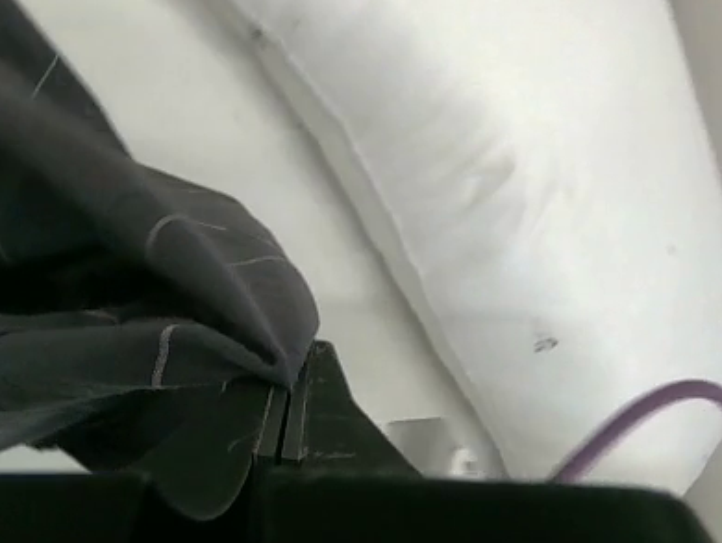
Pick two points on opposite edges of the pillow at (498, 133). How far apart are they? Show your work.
Physical span ≈ 26.1 cm
Edge pixels: (349, 195), (682, 57)
Apparent span = √((682 − 349)² + (195 − 57)²) = 360 px
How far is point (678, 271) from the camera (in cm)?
51.0
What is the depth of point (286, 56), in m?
0.429
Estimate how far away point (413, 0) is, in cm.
40.1
